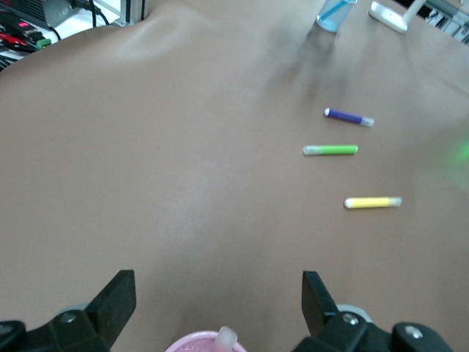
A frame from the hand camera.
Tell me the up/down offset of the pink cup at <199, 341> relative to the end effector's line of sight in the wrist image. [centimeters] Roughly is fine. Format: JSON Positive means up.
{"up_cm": -8}
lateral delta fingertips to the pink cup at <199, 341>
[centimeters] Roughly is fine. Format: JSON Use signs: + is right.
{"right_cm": -2}
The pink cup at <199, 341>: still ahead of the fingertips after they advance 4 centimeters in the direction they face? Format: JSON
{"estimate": true}
